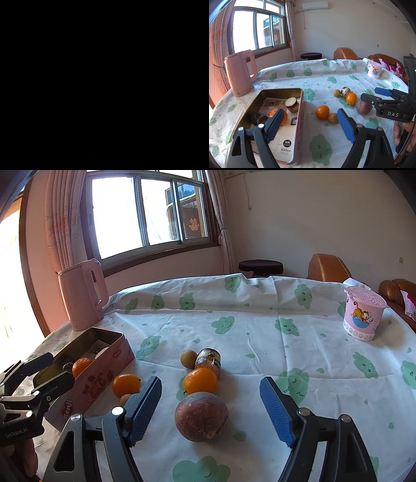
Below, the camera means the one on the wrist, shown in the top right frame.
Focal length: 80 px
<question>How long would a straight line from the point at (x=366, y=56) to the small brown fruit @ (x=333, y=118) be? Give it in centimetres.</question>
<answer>285.8</answer>
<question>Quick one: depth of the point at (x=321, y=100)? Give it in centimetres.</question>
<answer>24.6</answer>
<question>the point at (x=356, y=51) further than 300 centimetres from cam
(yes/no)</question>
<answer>No.</answer>
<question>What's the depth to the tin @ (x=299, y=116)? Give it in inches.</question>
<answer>6.0</answer>
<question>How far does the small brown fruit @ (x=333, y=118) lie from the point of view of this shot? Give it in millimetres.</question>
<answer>166</answer>
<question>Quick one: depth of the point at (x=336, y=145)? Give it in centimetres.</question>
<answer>12.5</answer>
